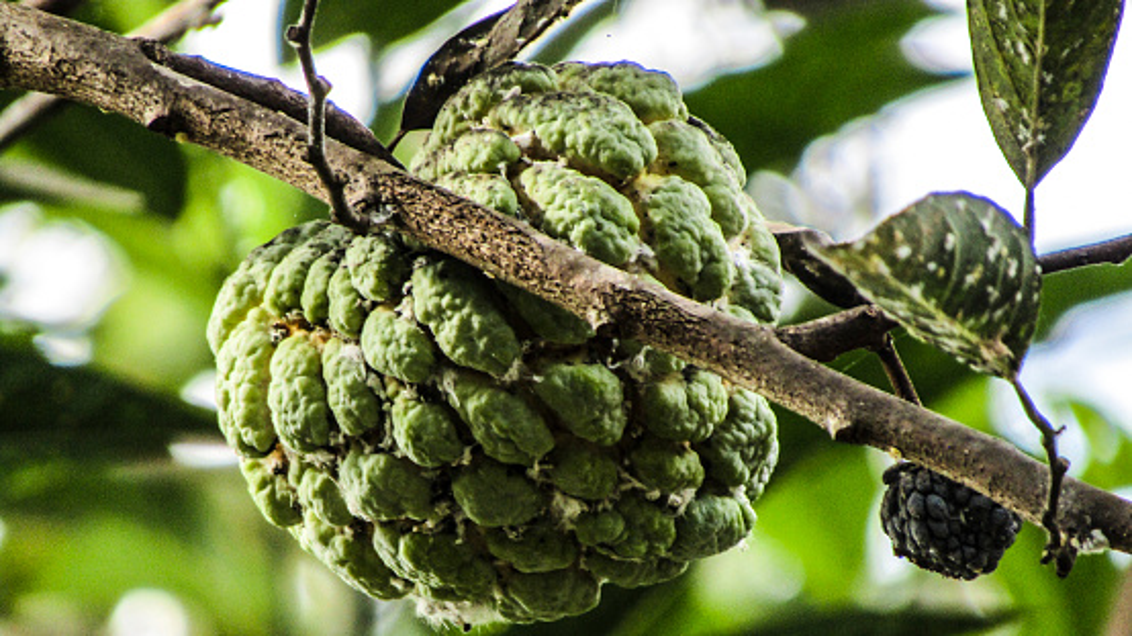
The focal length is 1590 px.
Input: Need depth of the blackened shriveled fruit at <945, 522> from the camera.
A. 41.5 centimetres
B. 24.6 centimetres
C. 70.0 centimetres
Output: B
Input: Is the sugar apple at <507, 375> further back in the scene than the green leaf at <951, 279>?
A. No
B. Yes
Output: B
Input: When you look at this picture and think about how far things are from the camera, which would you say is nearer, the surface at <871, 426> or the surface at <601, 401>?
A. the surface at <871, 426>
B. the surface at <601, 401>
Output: A
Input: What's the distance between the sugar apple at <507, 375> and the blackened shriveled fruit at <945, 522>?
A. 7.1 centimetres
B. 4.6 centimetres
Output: A
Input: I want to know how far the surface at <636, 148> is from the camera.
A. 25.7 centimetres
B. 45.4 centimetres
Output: A
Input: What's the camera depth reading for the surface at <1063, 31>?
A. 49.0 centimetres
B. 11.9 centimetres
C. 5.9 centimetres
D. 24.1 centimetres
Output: D
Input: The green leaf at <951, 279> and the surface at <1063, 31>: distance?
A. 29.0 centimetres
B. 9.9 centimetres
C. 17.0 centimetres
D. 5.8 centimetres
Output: D
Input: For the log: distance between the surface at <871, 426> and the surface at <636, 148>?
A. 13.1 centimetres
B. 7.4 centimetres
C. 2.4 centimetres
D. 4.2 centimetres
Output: B
